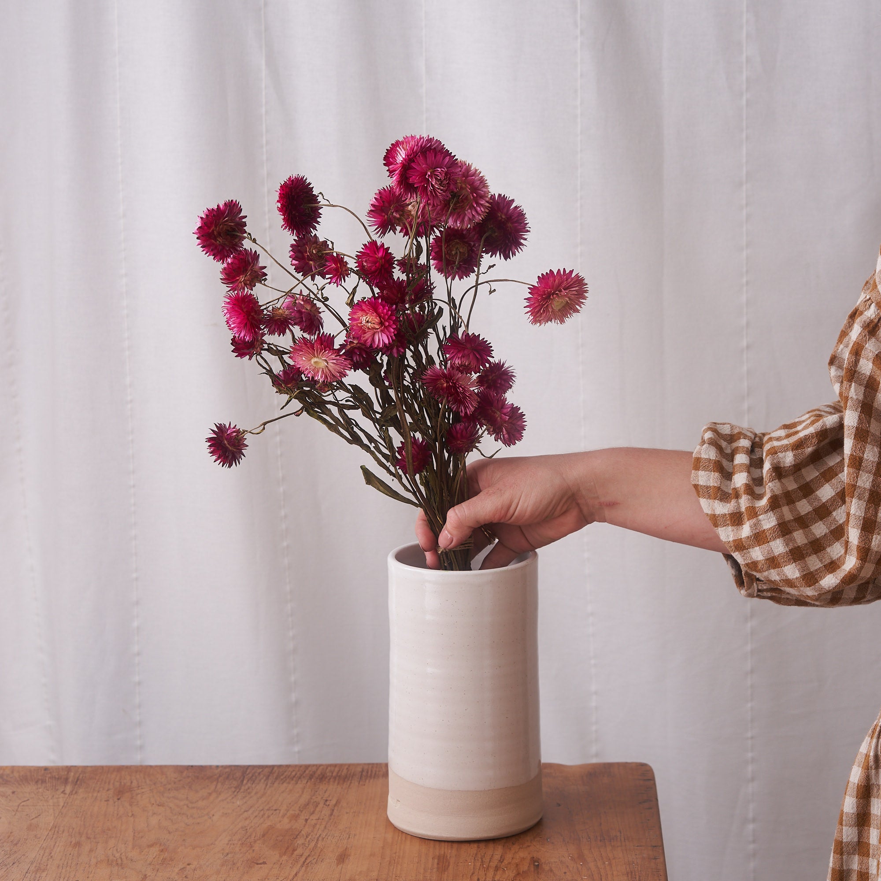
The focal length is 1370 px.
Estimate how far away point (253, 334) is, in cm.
100.1
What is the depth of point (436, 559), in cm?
109.1
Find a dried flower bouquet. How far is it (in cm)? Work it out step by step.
Location: (386, 322)
Edges: (301, 178), (467, 565)
Size in the image = sqrt((467 - 301)**2 + (565 - 178)**2) = 421 px
Real size ~ 31.5 cm
Distance from the camera = focal length * real size / size in the image = 1370 * 31.5 / 421 = 102.5 cm
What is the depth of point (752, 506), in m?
0.974
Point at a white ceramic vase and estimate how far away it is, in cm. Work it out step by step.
Location: (462, 697)
Edges: (460, 573), (465, 838)
Size in the image = sqrt((465 - 460)**2 + (838 - 573)**2) = 265 px
Real size ~ 20.2 cm
Distance from the camera = focal length * real size / size in the image = 1370 * 20.2 / 265 = 104.4 cm
